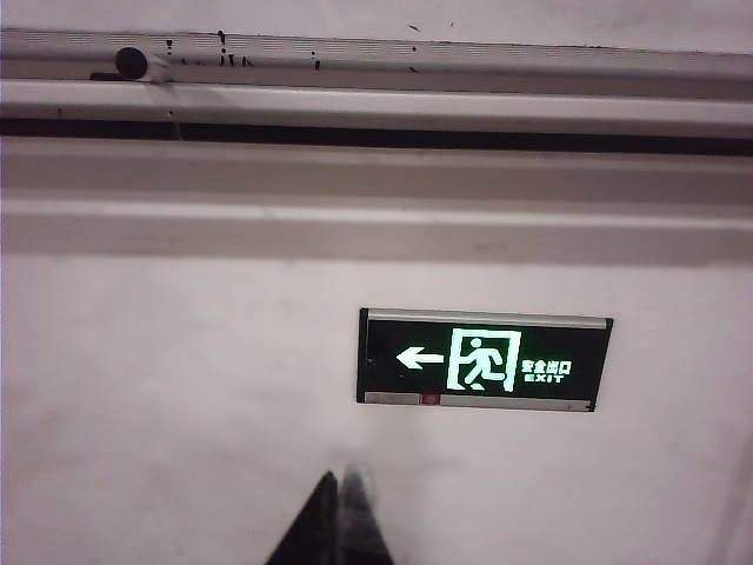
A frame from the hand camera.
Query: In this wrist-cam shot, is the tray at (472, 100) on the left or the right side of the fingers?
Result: right
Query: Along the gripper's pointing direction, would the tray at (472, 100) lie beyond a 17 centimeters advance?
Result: Yes
